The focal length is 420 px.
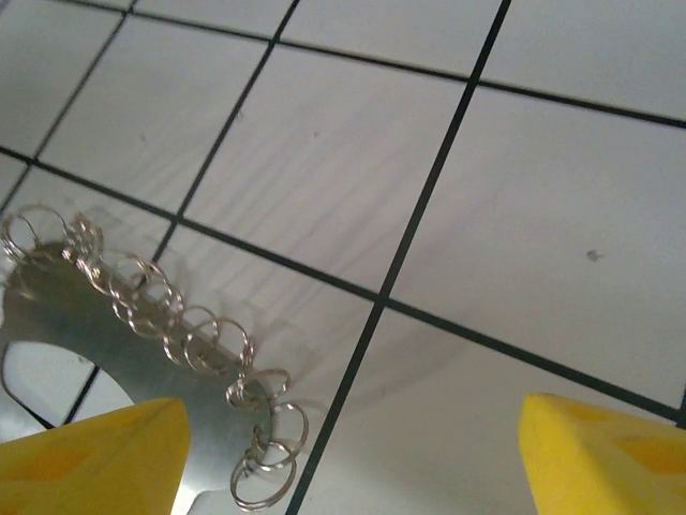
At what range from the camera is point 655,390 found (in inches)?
5.12

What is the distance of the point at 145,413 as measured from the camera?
81 millimetres

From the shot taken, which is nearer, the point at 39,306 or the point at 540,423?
the point at 540,423

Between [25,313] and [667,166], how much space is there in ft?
0.885

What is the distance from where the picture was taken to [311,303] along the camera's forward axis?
16.3 cm

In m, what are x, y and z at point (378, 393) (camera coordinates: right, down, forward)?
(0.013, 0.046, 0.148)

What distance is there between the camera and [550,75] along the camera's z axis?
170 mm

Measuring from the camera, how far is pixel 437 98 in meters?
0.178

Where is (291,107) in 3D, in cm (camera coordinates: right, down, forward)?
(-2.4, -7.0, 19.3)

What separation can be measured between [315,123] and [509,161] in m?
0.083

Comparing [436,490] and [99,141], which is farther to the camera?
[99,141]

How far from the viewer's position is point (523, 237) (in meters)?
0.153

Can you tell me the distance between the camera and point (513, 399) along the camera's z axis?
0.138 meters

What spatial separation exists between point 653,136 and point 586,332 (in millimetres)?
78

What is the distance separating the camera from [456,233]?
0.521ft

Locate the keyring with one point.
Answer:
(132,320)

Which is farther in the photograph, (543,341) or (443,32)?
(443,32)

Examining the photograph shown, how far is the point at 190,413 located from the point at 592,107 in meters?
0.194
